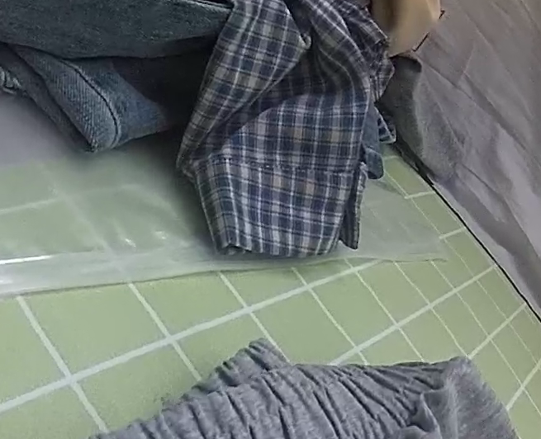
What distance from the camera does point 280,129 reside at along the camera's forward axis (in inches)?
11.51

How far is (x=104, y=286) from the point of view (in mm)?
227

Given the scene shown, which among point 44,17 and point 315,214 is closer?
point 44,17

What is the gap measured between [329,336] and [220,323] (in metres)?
0.061

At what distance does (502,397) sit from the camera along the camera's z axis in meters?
0.350

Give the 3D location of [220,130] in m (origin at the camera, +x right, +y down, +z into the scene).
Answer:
(-0.022, -0.043, 0.295)

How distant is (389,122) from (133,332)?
0.346 m

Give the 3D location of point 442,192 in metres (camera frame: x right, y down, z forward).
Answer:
(0.144, -0.029, 0.509)

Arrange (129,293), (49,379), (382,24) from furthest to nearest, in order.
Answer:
1. (382,24)
2. (129,293)
3. (49,379)

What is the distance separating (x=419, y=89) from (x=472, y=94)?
50 mm

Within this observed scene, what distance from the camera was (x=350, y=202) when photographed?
0.312 meters

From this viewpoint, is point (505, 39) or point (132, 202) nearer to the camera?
point (132, 202)

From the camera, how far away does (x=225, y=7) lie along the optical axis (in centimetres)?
26.3

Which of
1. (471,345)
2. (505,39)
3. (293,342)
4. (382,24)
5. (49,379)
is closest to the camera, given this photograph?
(49,379)

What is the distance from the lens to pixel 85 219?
9.73 inches

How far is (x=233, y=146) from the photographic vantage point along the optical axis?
0.286 meters

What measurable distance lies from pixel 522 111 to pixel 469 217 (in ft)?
0.353

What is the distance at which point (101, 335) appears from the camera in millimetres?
210

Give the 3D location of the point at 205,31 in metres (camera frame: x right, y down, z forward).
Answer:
(-0.025, -0.085, 0.269)

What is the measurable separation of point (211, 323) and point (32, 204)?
0.087 m

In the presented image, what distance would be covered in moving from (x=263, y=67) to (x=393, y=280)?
147 millimetres

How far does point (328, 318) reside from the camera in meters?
0.294

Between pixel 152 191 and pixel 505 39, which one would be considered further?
pixel 505 39
